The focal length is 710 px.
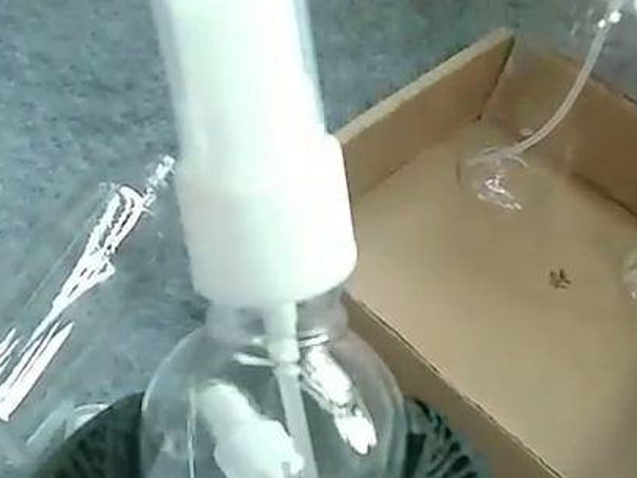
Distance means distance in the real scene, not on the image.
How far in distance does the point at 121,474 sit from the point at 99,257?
155 millimetres

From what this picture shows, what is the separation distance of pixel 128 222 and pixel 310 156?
0.597 feet

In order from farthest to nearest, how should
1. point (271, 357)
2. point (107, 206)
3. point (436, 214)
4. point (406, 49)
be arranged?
point (406, 49)
point (436, 214)
point (107, 206)
point (271, 357)

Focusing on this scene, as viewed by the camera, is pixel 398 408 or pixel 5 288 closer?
pixel 398 408

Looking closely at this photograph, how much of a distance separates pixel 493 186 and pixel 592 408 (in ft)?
0.328

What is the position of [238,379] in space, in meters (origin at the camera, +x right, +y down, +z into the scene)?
(-0.012, 0.021, 0.104)

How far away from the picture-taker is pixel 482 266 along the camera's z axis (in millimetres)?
271

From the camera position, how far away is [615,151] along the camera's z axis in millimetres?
297

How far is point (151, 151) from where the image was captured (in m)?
0.281

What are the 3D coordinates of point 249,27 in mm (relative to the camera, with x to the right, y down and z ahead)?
(-8, -24, 81)

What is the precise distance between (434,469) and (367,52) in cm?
27.1

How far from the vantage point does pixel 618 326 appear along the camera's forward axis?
0.866 ft

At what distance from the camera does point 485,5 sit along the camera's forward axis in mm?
387

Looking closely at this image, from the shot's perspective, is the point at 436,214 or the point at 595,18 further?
the point at 436,214

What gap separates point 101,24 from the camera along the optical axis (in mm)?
326

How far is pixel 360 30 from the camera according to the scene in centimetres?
35.5

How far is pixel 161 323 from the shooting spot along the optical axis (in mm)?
234

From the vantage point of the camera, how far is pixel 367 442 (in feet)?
0.352

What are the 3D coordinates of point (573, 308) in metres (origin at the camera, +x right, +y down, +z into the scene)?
(0.094, 0.026, 0.266)

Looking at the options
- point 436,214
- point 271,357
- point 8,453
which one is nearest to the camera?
point 271,357

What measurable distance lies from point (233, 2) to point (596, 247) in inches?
9.52

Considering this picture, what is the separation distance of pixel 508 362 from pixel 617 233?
86 mm

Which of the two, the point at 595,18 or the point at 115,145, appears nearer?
the point at 595,18
